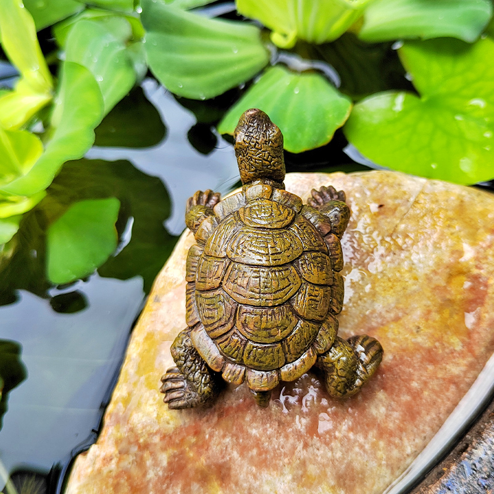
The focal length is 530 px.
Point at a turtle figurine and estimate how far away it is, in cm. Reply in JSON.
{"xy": [264, 284], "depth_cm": 18.0}
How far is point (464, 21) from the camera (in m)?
0.227
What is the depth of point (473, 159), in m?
0.227
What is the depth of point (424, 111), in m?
0.238
